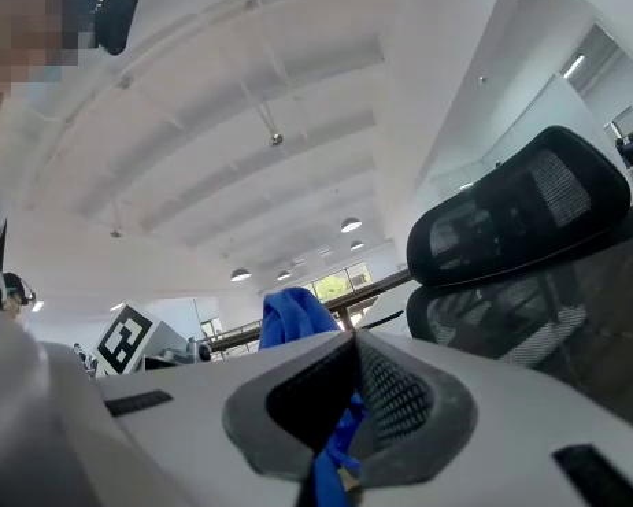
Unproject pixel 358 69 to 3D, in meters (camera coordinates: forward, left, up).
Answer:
(2.092, -0.461, 2.442)

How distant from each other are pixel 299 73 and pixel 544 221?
9.816ft

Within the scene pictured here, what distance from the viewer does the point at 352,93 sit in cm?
260.1

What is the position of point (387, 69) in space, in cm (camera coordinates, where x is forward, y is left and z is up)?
(204.5, -85.9, 248.6)

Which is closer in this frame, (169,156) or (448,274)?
(448,274)

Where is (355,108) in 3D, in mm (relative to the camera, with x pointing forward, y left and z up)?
(2932, -582, 2419)

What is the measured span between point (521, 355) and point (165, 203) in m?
5.013

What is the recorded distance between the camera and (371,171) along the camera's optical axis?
4783 mm

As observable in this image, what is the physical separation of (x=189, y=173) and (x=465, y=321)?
418.0 centimetres

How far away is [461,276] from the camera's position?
1.003 ft

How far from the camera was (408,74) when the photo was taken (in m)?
1.694

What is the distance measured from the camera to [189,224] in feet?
15.086

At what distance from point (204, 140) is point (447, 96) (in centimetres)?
322.9

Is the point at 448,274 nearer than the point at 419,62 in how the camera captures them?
Yes

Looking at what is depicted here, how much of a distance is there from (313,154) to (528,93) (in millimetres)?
3867

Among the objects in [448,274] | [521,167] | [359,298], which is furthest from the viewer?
[359,298]

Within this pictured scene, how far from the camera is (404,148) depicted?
2.813m

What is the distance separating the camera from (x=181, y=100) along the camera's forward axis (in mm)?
1987

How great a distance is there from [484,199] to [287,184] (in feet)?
14.830

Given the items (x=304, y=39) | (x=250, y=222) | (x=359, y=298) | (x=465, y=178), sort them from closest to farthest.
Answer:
(x=359, y=298), (x=304, y=39), (x=465, y=178), (x=250, y=222)

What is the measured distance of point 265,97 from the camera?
7.340ft

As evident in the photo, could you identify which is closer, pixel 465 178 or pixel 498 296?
pixel 498 296

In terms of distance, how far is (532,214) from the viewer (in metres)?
0.185
